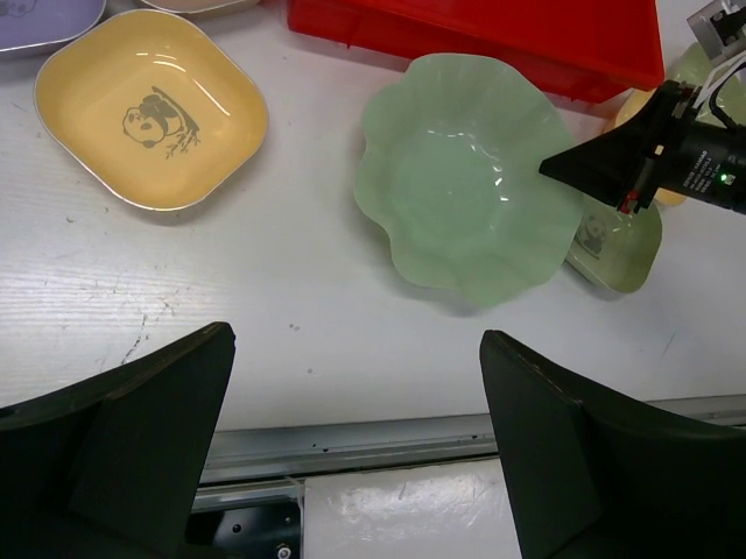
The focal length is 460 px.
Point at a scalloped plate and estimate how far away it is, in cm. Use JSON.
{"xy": [459, 134], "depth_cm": 46.8}
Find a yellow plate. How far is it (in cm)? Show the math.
Location: (143, 99)
Endpoints: (88, 169), (214, 44)
Size in the image = sqrt((214 - 88)**2 + (169 - 44)**2) = 177 px
Actual size ~ 13.9 cm
Distance = focal length * actual size / size in the image = 460 * 13.9 / 177 = 36.1 cm
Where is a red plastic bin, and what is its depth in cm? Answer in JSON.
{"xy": [599, 34], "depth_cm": 57.8}
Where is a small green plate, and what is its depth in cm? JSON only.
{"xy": [614, 247], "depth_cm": 55.4}
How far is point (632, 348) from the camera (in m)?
0.547
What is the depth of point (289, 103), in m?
0.419
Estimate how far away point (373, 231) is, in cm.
43.4
